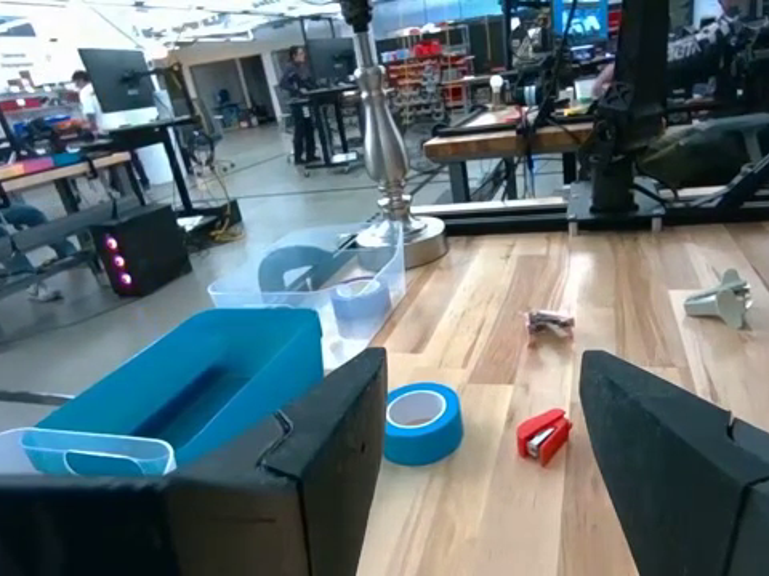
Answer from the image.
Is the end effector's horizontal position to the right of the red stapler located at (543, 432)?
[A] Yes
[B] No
[B]
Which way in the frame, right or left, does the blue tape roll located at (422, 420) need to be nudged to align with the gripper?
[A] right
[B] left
[A]
